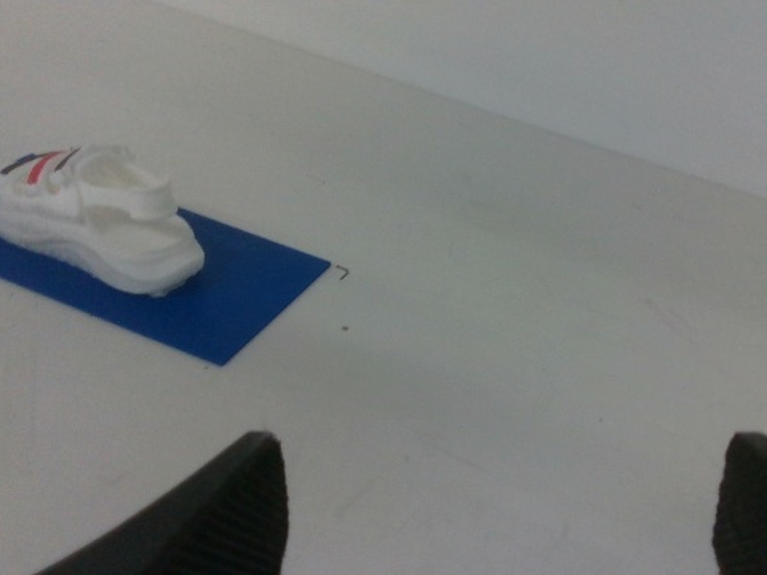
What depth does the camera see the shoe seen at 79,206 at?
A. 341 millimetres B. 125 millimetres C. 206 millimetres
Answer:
A. 341 millimetres
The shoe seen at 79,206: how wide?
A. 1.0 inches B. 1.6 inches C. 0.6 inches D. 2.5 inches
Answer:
D. 2.5 inches
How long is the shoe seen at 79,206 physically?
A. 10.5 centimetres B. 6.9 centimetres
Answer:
A. 10.5 centimetres
